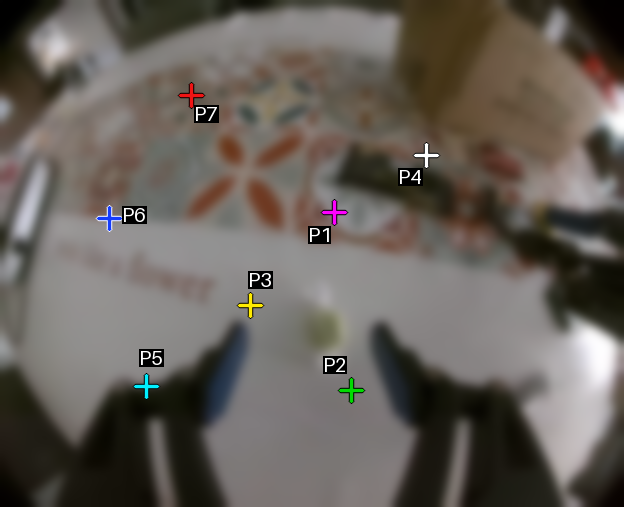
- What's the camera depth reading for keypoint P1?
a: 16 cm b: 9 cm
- a
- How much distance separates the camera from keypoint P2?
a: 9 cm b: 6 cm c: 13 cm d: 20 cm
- c
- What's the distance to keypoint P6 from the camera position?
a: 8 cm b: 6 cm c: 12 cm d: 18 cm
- d
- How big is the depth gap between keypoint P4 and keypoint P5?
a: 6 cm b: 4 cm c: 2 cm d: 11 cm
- d
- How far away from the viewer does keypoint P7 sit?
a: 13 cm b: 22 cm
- b
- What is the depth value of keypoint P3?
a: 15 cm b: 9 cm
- a
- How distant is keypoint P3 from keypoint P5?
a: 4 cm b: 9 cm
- b
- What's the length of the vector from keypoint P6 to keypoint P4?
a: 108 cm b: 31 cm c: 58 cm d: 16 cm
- b
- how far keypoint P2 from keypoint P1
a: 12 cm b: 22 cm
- a
